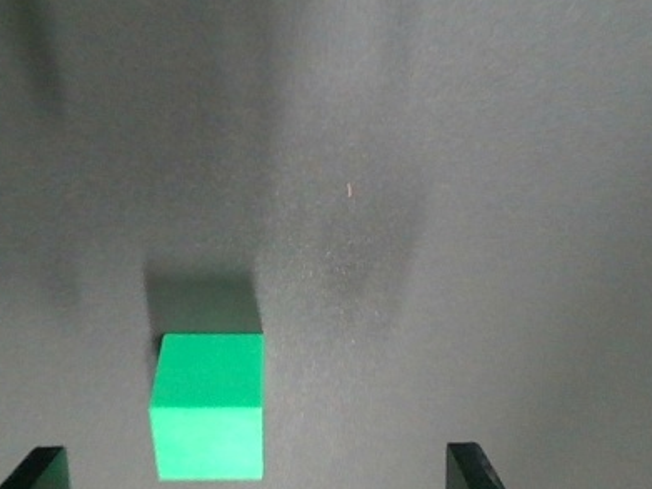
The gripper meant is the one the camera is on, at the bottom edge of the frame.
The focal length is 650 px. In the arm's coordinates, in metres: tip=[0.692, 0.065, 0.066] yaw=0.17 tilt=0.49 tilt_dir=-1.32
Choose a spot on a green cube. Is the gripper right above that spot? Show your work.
Green cube: pixel (207, 431)
Where the gripper would land: (260, 319)
Offset right in the image ≈ -0.017 m
Offset up in the image ≈ -0.014 m
Image right, in the arm's axes = (cos(yaw), sin(yaw)) = (cos(0.17), sin(0.17)) = (0.986, 0.169)
Image up, in the arm's axes = (-sin(yaw), cos(yaw)) = (-0.169, 0.986)
Move = offset right · image right + offset up · image up = -0.017 · (0.986, 0.169) + (-0.014) · (-0.169, 0.986) = (-0.014, -0.017) m
New position = tip + move = (0.692, 0.065) + (-0.014, -0.017) = (0.678, 0.048) m
Distance to move = √((-0.014)² + (-0.017)²) = 0.022 m
Lined up (within 0.02 m)? 0.022 ≥ 0.02, so no
